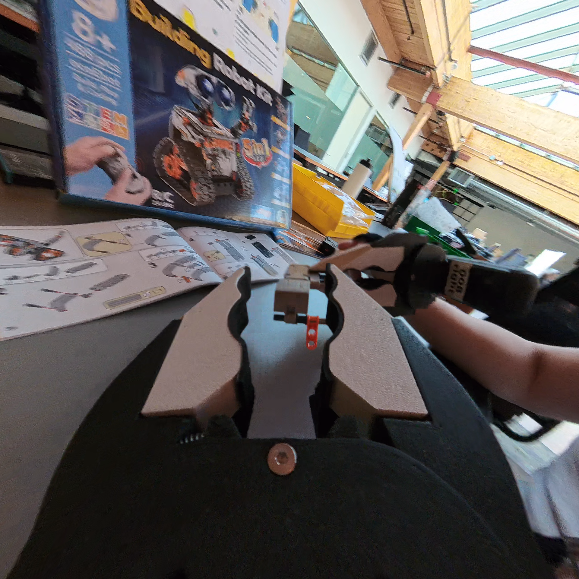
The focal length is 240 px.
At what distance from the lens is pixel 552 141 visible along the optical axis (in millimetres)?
4210

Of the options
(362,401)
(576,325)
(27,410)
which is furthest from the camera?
(576,325)

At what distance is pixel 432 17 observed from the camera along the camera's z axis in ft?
12.724

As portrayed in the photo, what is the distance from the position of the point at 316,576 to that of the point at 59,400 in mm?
170

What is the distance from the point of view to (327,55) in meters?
4.635

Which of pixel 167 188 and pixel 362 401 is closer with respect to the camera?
pixel 362 401

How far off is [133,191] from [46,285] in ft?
0.446

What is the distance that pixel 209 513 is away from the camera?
0.043m

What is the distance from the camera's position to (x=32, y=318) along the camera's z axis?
163mm

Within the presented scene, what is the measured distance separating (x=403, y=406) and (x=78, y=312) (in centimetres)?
22.0

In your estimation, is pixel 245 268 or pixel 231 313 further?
pixel 245 268

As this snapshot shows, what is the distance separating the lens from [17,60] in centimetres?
136.5

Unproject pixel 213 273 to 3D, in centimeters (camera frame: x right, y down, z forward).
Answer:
(-8.7, -1.8, 27.8)

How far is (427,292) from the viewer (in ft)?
0.893

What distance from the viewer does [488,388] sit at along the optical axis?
0.353 m

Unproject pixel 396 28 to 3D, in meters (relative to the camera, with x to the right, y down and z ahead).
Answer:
(2.136, -5.208, 4.853)

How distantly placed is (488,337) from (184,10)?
0.632m

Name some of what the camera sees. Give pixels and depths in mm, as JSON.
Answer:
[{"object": "blue robot kit box", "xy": [188, 141], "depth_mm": 306}, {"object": "yellow bin", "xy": [322, 200], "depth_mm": 653}, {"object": "grey table", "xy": [62, 391], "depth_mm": 142}, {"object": "orange connector", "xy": [311, 332], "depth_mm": 179}, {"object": "open instruction booklet", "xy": [109, 266], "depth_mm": 223}]
